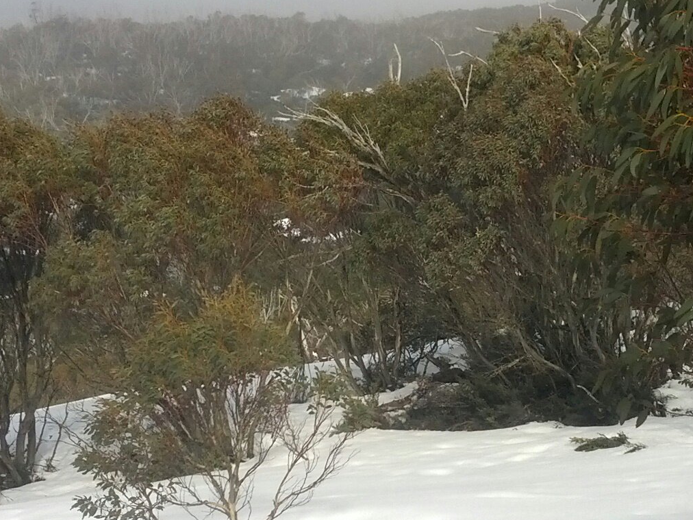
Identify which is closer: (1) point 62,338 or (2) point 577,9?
(2) point 577,9

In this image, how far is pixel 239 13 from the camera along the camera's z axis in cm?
552

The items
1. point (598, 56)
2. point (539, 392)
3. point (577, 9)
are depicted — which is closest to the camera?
point (598, 56)

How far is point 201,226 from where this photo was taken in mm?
5310

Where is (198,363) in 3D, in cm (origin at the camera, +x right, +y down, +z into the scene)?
(-60, 43, 414)

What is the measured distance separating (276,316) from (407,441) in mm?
1007

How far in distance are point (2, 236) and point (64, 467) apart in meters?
1.44

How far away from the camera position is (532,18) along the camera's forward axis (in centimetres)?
512

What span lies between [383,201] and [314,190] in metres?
0.42

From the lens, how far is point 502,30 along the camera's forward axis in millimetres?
5658

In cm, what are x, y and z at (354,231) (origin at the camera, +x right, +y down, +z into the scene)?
(6, -17, 619)

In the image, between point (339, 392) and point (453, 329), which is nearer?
point (339, 392)

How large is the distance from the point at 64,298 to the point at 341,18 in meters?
2.16

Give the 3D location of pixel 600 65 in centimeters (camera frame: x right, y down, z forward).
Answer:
(54, -41, 212)

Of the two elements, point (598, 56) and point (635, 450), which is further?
point (635, 450)

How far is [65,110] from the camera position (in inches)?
261

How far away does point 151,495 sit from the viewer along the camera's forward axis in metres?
4.16

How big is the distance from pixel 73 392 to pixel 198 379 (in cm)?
168

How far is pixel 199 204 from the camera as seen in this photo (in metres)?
5.44

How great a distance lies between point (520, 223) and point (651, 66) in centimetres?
349

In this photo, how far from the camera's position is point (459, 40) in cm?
583

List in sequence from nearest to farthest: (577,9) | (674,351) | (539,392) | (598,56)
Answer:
(674,351), (598,56), (577,9), (539,392)

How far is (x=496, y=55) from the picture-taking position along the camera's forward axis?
5.72 m
